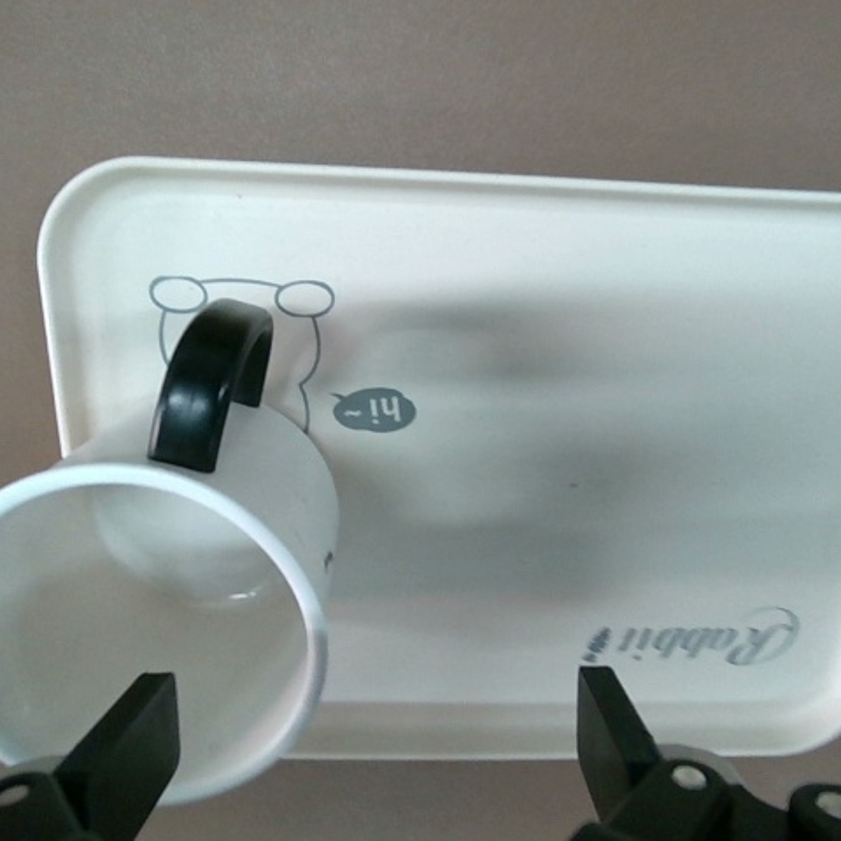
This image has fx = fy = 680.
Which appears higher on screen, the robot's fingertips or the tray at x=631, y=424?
the tray at x=631, y=424
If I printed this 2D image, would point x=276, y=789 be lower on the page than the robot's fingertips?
yes
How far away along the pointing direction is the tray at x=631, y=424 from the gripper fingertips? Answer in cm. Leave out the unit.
8.1
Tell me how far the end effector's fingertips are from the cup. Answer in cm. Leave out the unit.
11.8
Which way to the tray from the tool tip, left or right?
right
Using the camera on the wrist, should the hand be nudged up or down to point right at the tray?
up
